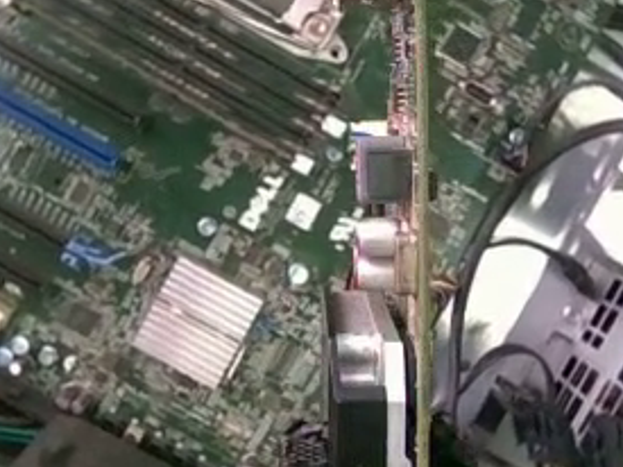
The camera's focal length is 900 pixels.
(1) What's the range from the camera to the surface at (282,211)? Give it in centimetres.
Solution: 38.7 centimetres from the camera.
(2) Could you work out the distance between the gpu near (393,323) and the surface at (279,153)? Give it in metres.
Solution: Best guess: 0.242 metres.
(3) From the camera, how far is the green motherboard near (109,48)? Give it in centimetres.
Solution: 37.8 centimetres or so.
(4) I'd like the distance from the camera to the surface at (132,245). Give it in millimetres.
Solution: It's 386 millimetres away.
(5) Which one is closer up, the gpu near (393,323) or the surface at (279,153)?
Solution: The gpu near (393,323), by the look of it.
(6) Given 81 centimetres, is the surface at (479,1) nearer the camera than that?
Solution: yes
